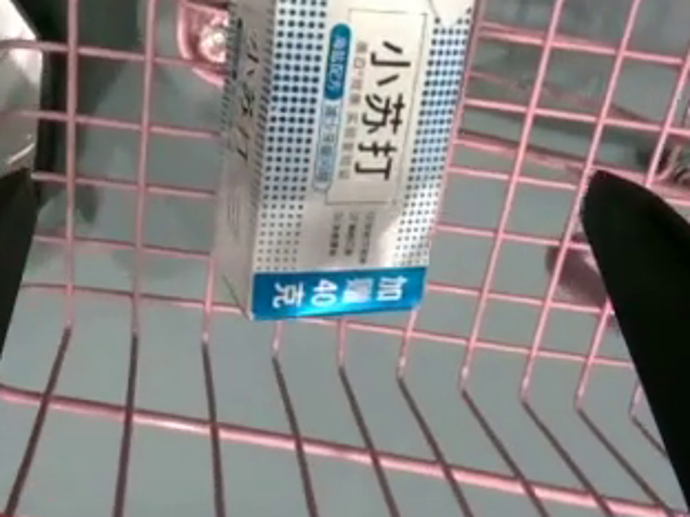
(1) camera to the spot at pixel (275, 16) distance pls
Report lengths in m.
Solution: 0.174 m
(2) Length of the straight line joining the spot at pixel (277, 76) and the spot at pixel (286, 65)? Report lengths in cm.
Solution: 0.4 cm
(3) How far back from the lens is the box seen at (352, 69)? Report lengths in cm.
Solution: 18.8 cm
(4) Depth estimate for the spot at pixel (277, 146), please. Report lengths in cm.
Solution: 18.9 cm
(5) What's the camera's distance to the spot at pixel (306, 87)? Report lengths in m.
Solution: 0.185 m
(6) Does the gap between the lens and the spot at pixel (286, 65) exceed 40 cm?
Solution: no
